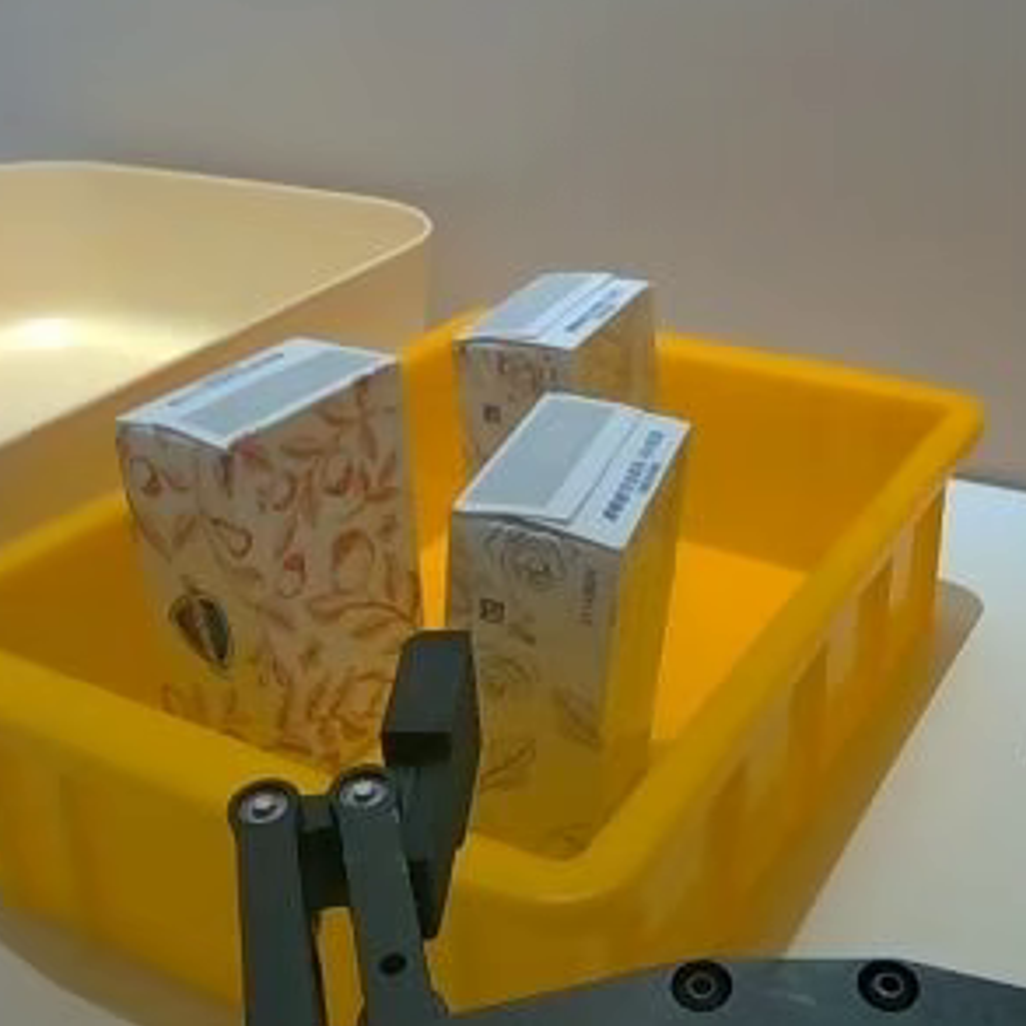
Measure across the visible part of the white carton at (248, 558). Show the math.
Actual size ≈ 6.6 cm
Edges: (145, 568), (413, 544)
Size in the image = √((413 - 145)² + (568 - 544)²) = 269 px
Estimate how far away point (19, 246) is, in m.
0.628
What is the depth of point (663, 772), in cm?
24.5
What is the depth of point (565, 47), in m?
0.527
